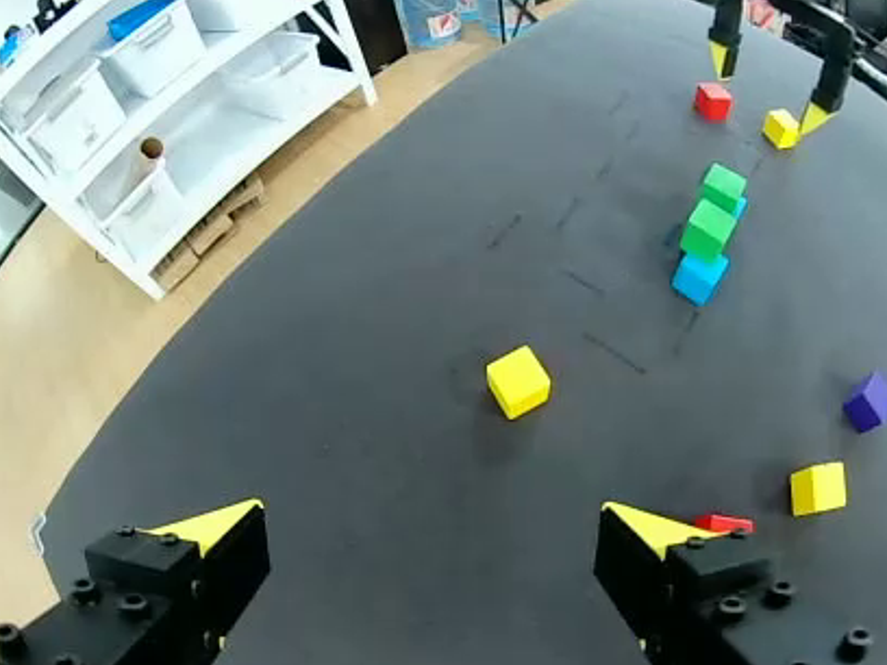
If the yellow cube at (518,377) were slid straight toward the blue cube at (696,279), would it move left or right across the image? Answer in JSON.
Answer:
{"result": "right"}
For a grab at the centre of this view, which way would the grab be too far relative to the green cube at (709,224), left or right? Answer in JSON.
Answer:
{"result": "left"}
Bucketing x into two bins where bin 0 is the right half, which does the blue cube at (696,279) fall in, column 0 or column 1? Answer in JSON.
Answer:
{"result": "column 0"}
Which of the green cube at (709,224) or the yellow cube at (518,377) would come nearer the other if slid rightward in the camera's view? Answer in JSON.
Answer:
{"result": "the yellow cube"}
